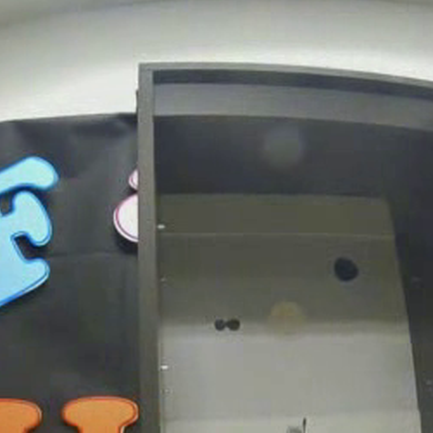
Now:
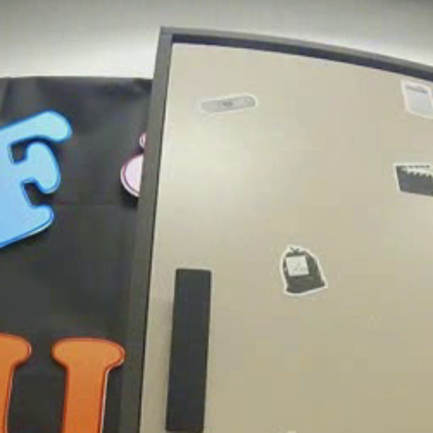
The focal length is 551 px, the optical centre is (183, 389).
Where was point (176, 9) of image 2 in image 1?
[153, 34]
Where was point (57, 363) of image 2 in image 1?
[69, 424]
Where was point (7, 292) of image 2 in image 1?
[10, 353]
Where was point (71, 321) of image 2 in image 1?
[79, 379]
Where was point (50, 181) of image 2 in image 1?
[42, 233]
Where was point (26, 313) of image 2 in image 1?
[31, 374]
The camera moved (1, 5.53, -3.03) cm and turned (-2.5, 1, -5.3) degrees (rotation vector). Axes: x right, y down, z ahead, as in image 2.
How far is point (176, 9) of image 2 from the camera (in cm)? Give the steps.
In image 1: (153, 34)
Lens distortion: too large to triangulate
Depth ≈ 156.0 cm
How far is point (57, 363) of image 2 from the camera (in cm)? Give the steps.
In image 1: (69, 424)
Lens distortion: too large to triangulate
Depth ≈ 89.6 cm
